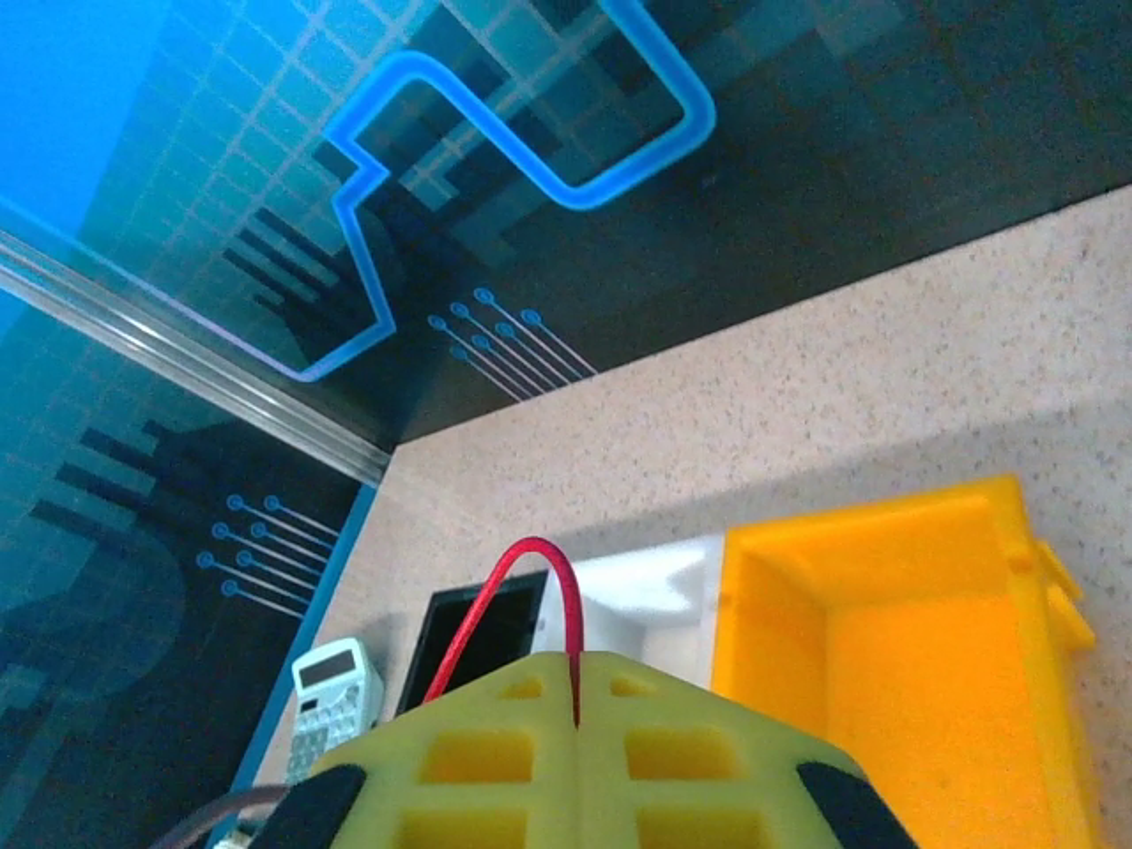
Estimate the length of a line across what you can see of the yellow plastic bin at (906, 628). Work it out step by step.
Physical size ≈ 12.2 cm
Edges: (713, 677), (1068, 662)
Size in the image = √((1068 - 713)² + (677 - 662)²) = 355 px
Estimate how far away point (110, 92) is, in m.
0.497
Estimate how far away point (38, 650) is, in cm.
67.2
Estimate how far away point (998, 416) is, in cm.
33.8
